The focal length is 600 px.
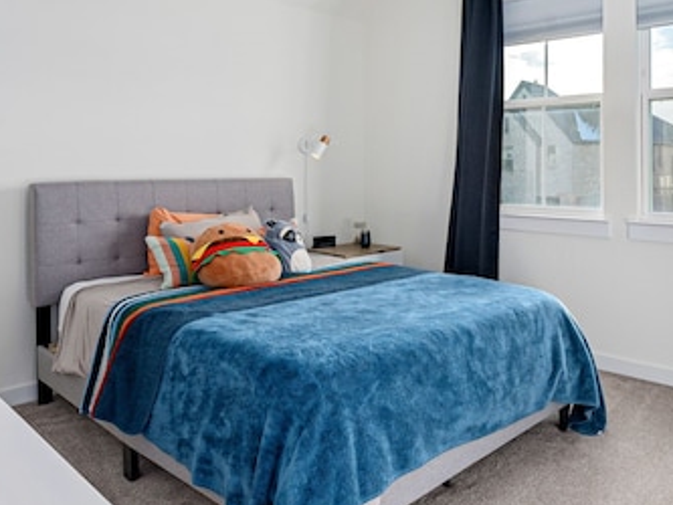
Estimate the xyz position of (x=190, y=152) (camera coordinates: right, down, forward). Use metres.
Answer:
(-0.90, -0.65, 3.86)

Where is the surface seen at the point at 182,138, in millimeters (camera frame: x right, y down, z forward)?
(-945, -727, 3809)

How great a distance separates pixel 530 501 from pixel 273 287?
1.41 meters

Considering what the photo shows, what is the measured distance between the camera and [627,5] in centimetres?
320

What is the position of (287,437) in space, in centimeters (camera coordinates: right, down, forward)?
(-12, 49, 172)

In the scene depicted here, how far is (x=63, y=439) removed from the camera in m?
2.93

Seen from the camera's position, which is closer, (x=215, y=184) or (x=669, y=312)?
(x=669, y=312)

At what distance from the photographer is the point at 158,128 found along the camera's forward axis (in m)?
3.69

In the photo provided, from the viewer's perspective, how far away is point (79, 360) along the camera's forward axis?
9.45ft

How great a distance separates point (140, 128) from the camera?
3.62m

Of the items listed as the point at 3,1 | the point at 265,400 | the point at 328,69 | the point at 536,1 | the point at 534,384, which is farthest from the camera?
the point at 328,69

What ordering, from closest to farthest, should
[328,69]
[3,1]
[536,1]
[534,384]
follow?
[534,384], [3,1], [536,1], [328,69]

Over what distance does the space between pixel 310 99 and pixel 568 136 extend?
1898mm

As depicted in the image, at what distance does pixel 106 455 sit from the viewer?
2.75 meters

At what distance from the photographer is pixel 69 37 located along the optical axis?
331 centimetres

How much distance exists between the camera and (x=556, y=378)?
2.55 metres

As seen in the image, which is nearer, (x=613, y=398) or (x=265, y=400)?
(x=265, y=400)

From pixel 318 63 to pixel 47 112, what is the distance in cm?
195

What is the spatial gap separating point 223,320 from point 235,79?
2.25 meters

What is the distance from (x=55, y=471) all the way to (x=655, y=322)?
321 cm

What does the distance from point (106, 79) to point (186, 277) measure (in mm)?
1312

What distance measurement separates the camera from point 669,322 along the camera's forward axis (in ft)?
10.7

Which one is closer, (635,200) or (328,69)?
(635,200)
